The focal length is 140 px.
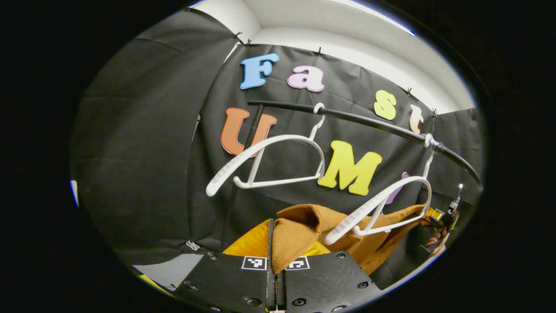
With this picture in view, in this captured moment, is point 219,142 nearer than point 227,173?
No

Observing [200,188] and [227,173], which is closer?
[227,173]

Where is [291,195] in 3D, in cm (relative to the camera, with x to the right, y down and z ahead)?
(5.5, 21.7, 72.7)

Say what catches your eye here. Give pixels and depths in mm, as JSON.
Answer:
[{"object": "dark post", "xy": [249, 139], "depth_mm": 364}]

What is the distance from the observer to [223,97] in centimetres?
73.2

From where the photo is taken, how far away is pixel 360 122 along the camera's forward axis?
0.719 ft

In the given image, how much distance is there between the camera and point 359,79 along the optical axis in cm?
66.1

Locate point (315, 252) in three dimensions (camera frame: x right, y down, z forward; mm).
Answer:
(24, 73, 74)

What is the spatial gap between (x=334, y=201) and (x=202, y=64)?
1.235m

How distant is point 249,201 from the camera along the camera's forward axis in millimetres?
750

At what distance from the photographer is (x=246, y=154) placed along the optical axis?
0.137 meters

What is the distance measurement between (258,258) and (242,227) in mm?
863

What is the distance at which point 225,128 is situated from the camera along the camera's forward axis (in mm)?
746

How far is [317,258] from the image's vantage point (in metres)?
0.063

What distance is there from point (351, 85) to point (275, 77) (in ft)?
1.555

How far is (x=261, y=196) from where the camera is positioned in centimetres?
74.1

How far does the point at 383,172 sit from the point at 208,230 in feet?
4.224

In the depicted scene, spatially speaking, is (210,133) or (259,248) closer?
(259,248)
